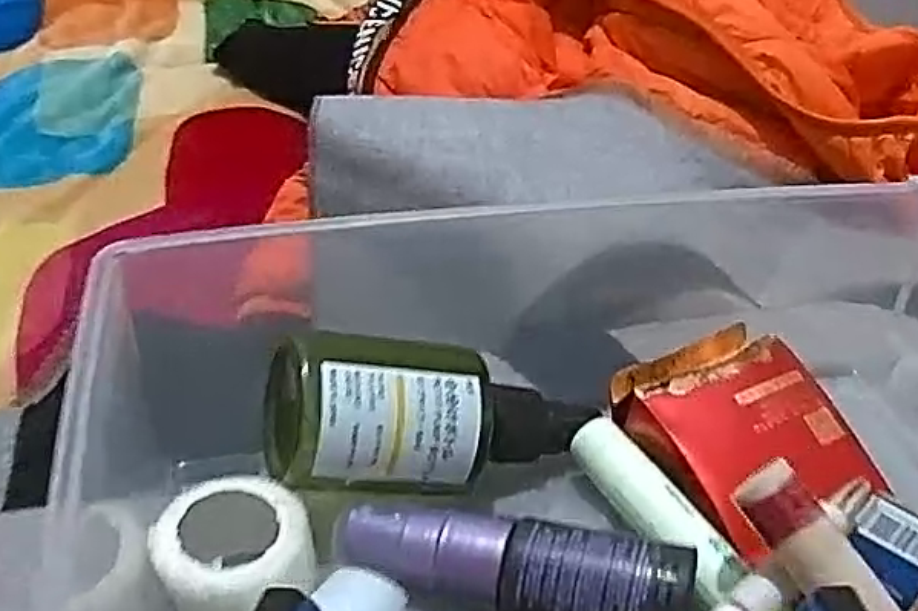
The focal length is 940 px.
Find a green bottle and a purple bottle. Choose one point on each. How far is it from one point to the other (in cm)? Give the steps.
Green bottle: pixel (380, 414), depth ≈ 22.4 cm
Purple bottle: pixel (518, 559), depth ≈ 21.5 cm
Gap across the image ≈ 4.7 cm
Depth gap = 22.4 − 21.5 = 0.9 cm
Total distance = √(gap across the image² + depth gap²) = √(4.7² + 0.9²) = 4.8 cm
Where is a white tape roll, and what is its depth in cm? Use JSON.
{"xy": [235, 544], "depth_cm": 21.2}
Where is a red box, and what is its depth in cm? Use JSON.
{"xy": [756, 429], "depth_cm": 25.8}
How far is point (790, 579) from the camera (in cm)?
21.1
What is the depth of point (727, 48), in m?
0.480
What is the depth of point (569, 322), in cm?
27.3
